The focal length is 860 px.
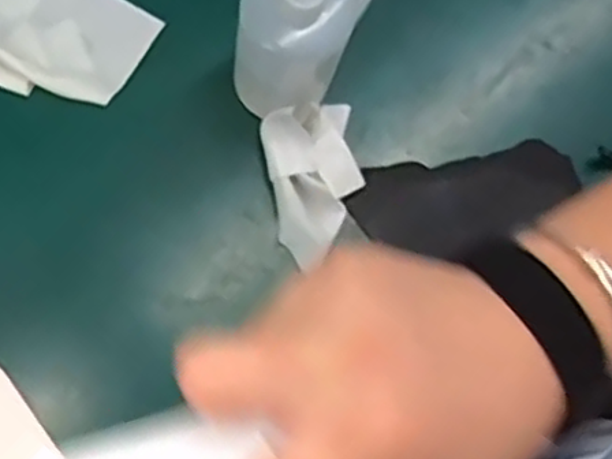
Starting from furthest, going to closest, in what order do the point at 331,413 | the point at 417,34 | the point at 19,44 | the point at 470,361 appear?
the point at 417,34 > the point at 19,44 > the point at 470,361 > the point at 331,413

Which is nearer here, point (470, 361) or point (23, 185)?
point (470, 361)

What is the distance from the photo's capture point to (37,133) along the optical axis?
70.6 centimetres

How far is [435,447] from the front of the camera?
258mm

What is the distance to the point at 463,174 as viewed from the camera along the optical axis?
0.70m

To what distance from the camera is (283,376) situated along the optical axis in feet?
0.82

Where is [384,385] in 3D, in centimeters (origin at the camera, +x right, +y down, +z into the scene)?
(2.2, 4.5, 25.1)

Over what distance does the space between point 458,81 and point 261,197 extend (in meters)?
0.18

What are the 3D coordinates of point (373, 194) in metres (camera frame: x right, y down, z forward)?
(0.053, -0.028, 0.689)

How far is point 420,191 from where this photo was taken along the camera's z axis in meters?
0.69

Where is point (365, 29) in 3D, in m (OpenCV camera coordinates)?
(0.049, -0.169, 0.733)

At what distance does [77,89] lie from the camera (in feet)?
2.18

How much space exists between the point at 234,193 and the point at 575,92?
0.29 metres

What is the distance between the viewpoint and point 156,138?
70.7cm

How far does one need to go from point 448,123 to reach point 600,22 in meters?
0.15

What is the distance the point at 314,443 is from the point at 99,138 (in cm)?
51.5

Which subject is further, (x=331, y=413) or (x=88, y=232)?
(x=88, y=232)

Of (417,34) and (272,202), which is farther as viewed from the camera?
(417,34)

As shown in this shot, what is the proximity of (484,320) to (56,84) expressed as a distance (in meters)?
0.47

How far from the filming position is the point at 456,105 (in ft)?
2.30

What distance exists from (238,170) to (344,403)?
45.6cm

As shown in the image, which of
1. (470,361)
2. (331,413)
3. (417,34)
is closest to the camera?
(331,413)

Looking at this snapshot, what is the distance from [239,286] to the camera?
2.174 ft
